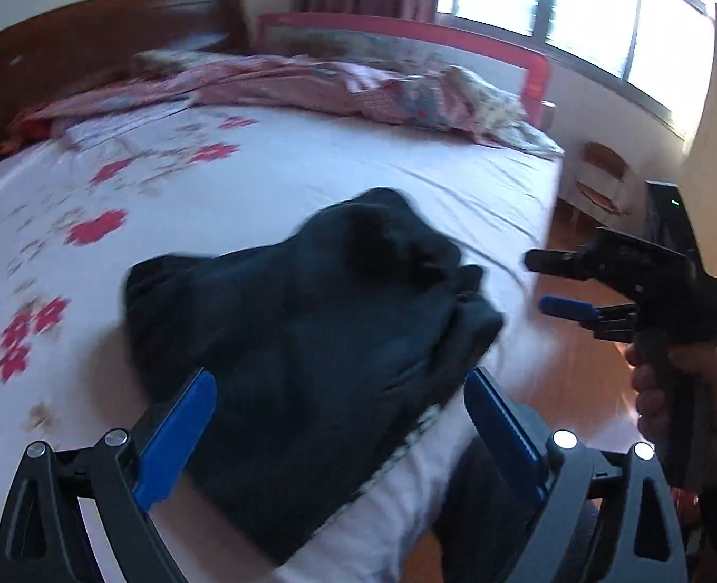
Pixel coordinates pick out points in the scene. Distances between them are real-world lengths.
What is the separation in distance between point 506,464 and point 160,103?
1.356 metres

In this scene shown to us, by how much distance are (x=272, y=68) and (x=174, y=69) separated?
53.6 centimetres

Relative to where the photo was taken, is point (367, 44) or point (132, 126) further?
point (367, 44)

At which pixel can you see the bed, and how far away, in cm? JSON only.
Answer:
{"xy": [285, 152], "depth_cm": 66.3}

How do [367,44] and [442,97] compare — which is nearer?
[442,97]

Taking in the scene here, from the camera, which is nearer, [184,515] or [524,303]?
[184,515]

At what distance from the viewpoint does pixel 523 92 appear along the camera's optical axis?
1109 millimetres

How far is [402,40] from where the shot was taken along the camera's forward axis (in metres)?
1.254

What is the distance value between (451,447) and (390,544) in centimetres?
10.9

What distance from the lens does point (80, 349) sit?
256 millimetres

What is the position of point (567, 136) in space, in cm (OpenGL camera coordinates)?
(127.8, 91.7, -149.3)

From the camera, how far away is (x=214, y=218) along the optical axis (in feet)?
1.482

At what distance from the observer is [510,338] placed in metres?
0.391

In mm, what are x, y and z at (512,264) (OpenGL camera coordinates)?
(255, 43, -493)

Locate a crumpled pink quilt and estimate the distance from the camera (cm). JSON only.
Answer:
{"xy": [338, 84], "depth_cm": 85.1}

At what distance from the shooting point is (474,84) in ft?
2.670

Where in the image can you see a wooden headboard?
(101,36)

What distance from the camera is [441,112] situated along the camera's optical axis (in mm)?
801

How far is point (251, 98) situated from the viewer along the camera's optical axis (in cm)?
91.9
